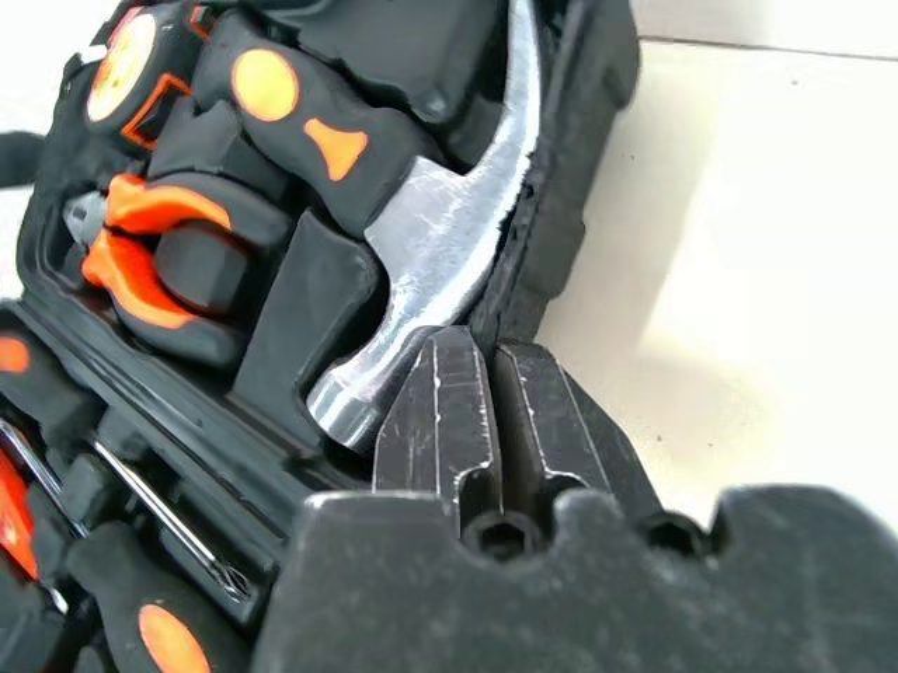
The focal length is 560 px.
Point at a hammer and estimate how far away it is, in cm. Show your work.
Position in the image: (428, 239)
Endpoints: (319, 424), (540, 74)
Size in pixels = sqrt((540 - 319)^2 + (424 - 74)^2) = 414 px
Physical size: about 8.0 cm
Depth = focal length * physical size / size in pixels = 560 * 8.0 / 414 = 10.8 cm
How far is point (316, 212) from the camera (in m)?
0.135
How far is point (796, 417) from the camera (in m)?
0.100
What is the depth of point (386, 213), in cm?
11.7
